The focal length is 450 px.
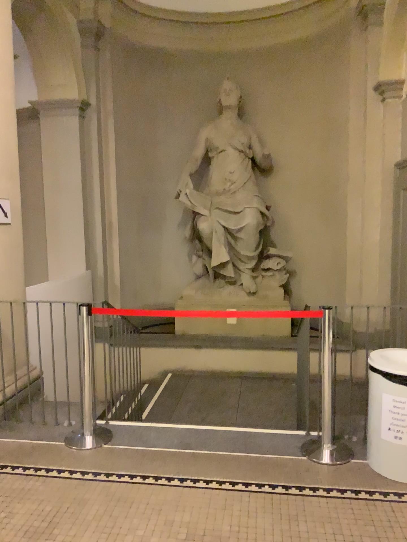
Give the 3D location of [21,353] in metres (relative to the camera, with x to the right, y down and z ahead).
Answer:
(-1.59, 0.78, 3.95)

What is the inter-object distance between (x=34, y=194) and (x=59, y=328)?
1527 millimetres

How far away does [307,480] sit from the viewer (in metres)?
2.73

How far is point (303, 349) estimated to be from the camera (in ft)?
11.2

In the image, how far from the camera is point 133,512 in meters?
2.49

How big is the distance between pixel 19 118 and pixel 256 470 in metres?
3.54

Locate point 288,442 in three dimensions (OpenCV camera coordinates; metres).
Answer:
(0.61, 1.26, 3.19)

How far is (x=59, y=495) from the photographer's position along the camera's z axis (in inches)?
104

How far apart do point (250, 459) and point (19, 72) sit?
3863 millimetres

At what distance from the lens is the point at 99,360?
3641 millimetres

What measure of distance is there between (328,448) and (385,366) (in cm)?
75

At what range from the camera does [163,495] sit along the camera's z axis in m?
2.61

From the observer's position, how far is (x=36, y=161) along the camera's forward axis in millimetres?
4426

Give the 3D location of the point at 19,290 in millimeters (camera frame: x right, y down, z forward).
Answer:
(-1655, 226, 4055)

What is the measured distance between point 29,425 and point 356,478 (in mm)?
2392

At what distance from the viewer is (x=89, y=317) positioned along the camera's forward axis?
3332 mm

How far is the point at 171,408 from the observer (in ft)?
16.1
